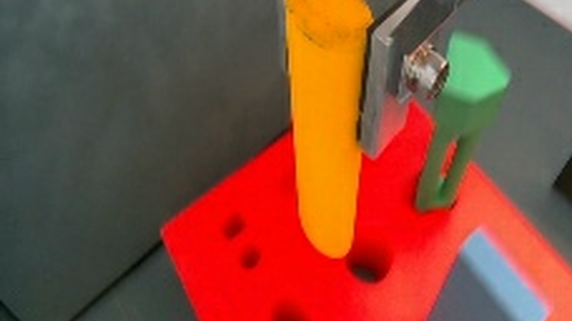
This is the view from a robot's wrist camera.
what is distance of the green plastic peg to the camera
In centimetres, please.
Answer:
22.8 centimetres.
